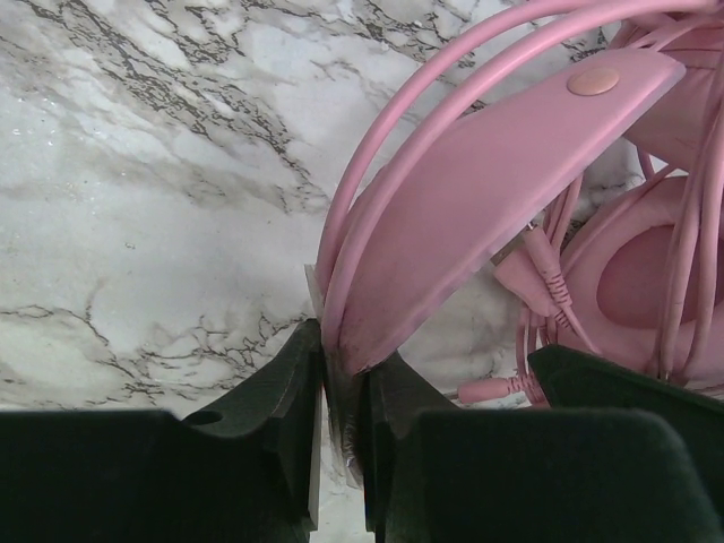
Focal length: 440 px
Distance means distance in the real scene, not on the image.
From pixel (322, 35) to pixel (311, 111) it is 1.1 inches.
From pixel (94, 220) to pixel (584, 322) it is 8.1 inches.
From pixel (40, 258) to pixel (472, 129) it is 6.1 inches.
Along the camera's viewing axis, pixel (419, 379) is 3.7 inches out.
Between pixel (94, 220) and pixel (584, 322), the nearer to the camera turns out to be pixel (94, 220).
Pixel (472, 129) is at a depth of 4.6 inches.
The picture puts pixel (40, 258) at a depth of 6.2 inches.
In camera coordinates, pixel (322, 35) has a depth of 6.7 inches.
